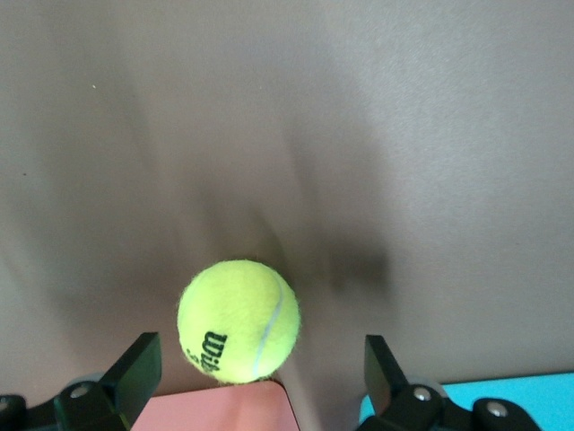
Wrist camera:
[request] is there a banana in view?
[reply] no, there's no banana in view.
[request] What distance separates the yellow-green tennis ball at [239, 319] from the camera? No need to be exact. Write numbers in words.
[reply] Seventeen centimetres.
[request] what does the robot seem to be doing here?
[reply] probably picking up a tennis ball
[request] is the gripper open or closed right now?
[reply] it's open, with a wide gap between the two fingers.
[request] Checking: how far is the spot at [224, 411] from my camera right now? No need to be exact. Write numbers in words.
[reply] Twenty-one centimetres.
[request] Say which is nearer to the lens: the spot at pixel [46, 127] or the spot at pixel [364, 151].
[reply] The spot at pixel [364, 151].
